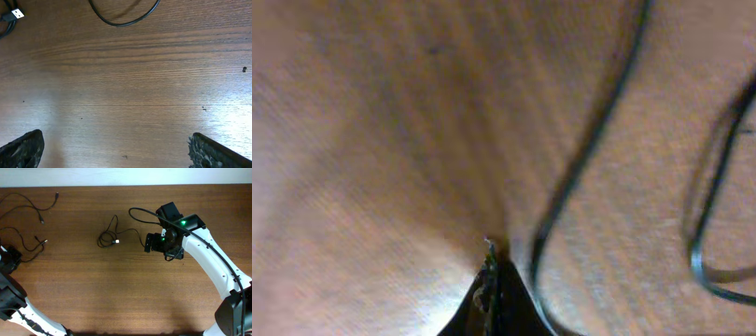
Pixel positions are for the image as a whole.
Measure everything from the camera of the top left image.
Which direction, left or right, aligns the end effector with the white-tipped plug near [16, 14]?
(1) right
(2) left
2

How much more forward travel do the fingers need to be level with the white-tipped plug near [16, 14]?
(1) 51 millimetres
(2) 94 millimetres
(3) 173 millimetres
3

